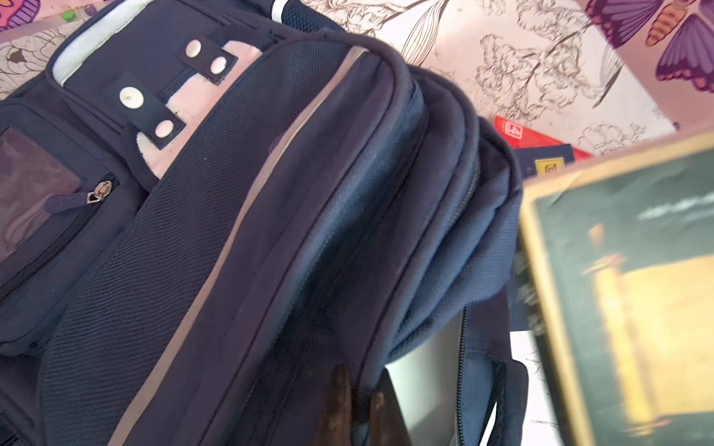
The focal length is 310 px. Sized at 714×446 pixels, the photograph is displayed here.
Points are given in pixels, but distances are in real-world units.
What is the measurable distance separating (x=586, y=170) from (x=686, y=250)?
47mm

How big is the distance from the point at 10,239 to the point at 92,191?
62 millimetres

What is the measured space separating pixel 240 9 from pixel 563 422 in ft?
1.04

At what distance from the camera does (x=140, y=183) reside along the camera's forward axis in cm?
23.1

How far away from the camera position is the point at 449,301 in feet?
0.31

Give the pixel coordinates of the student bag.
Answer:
(222, 228)

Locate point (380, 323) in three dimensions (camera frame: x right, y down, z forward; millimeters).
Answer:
(6, 26, 86)

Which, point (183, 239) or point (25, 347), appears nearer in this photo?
point (183, 239)

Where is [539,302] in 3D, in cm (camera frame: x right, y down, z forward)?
(7.9, 3.2, 13.3)

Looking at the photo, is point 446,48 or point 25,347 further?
point 446,48

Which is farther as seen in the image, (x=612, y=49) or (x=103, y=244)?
(x=612, y=49)

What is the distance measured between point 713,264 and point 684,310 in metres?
0.02

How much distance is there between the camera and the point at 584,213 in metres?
0.12

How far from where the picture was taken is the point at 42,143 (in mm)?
234

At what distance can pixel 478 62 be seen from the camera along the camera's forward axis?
1.311ft

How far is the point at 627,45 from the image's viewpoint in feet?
1.58

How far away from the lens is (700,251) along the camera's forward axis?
4.59 inches

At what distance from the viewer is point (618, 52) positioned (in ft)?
1.62
